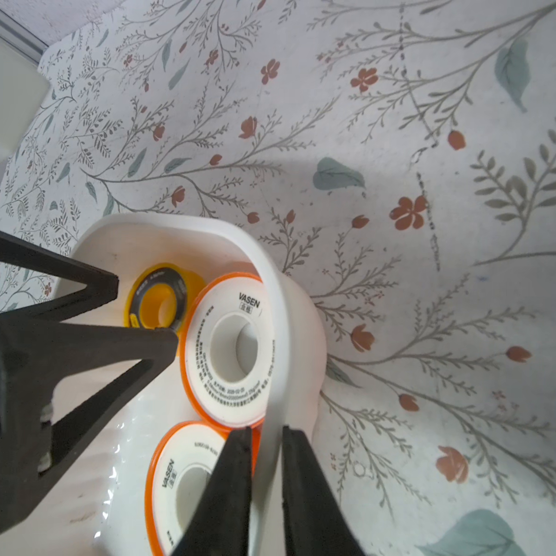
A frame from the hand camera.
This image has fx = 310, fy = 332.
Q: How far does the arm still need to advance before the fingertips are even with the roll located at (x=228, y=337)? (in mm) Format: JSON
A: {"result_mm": 72}
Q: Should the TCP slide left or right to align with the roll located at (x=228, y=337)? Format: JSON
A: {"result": "left"}
